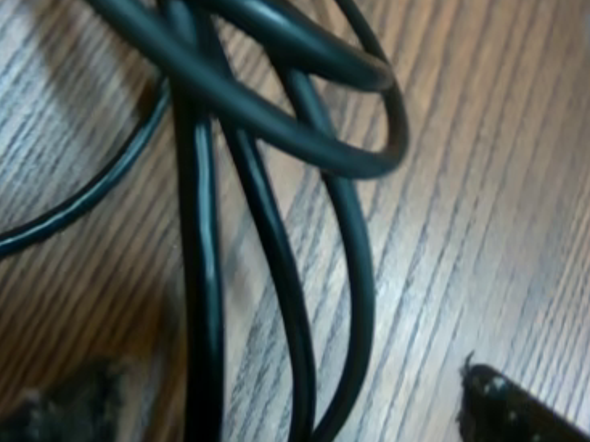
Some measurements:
viewer distance to the spot at column 497, row 40: 17 centimeters
the spot at column 418, row 153 depth (from camera): 16 centimeters
farther from viewpoint the spot at column 471, row 184 vs the spot at column 40, row 121: the spot at column 471, row 184
camera-nearest of the spot at column 97, row 437 and the spot at column 436, row 251: the spot at column 97, row 437
the spot at column 285, row 397 camera distance: 14 centimeters
